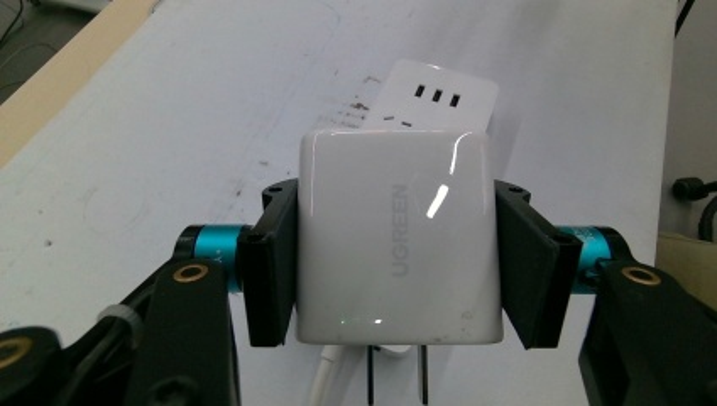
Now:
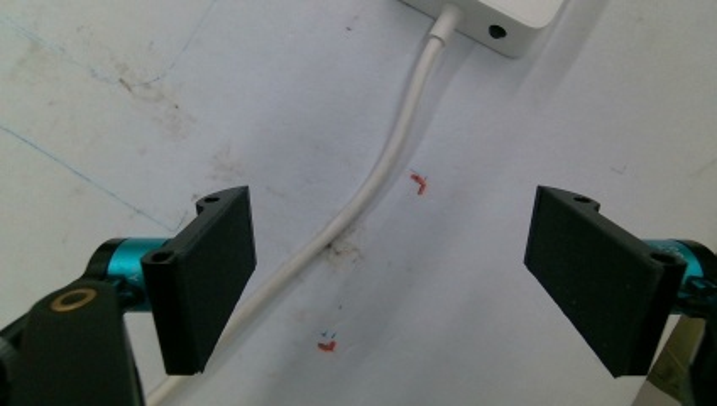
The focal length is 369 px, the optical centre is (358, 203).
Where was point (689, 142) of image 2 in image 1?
out of view
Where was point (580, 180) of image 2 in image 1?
out of view
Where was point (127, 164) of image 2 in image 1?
out of view
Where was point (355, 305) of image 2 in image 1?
out of view
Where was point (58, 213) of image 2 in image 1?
out of view
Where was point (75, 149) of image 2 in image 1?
out of view
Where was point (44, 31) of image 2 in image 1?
out of view
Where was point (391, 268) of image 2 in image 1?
out of view
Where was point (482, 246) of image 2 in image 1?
out of view
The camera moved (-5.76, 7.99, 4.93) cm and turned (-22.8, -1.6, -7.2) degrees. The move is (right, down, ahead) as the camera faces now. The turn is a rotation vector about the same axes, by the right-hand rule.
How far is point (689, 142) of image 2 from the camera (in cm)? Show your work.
In image 1: out of view, so can't triangulate
Depth by eye: about 18.7 cm
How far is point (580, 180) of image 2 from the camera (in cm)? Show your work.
In image 1: out of view, so can't triangulate
Depth by eye: about 18.9 cm
